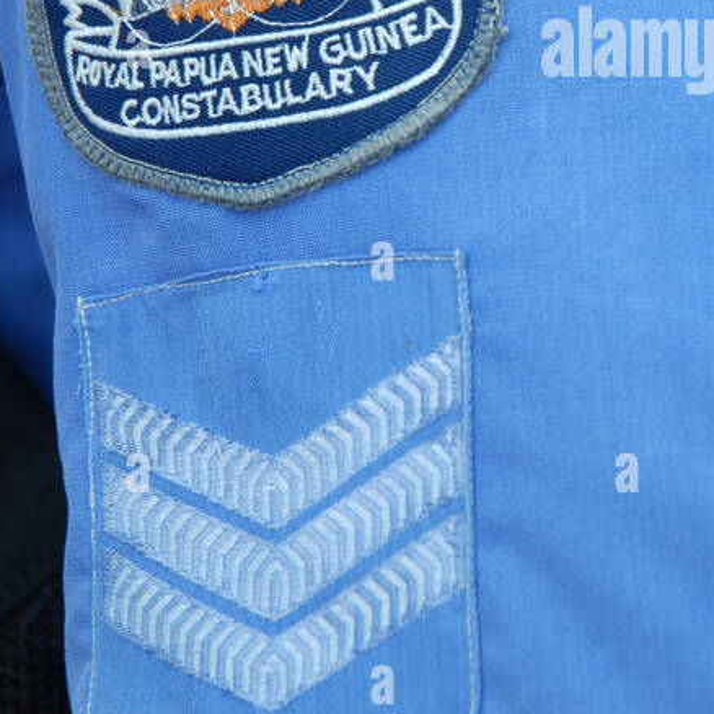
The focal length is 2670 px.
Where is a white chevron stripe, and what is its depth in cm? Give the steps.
Location: (292, 646)
Opposite edges: (119, 633), (462, 586)
Apparent size = sqrt((462 - 119)^2 + (633 - 586)^2) = 346 px
Physical size ≈ 5.8 cm
Distance from the camera = focal length * physical size / apparent size = 2670 * 5.8 / 346 = 44.8 cm
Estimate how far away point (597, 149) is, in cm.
44.3
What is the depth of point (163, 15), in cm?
46.2
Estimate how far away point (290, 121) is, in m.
0.452
